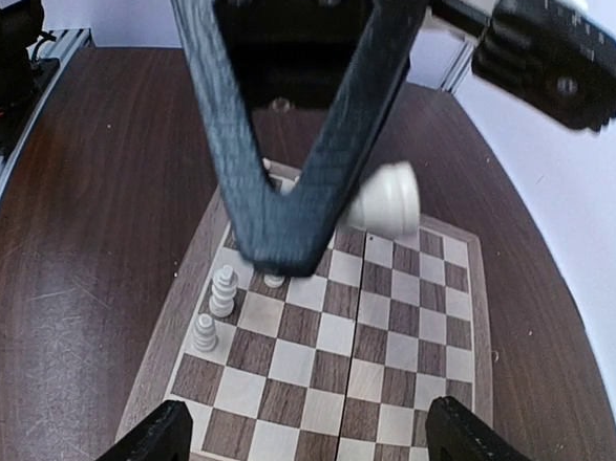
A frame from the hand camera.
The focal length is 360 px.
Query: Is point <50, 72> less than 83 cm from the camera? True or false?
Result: True
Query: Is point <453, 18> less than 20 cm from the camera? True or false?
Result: True
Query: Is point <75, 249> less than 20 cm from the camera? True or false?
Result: False
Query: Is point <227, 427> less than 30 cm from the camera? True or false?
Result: True
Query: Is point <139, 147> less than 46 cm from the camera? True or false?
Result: True
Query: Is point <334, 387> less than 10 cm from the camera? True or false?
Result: False
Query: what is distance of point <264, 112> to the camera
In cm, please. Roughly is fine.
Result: 44 cm
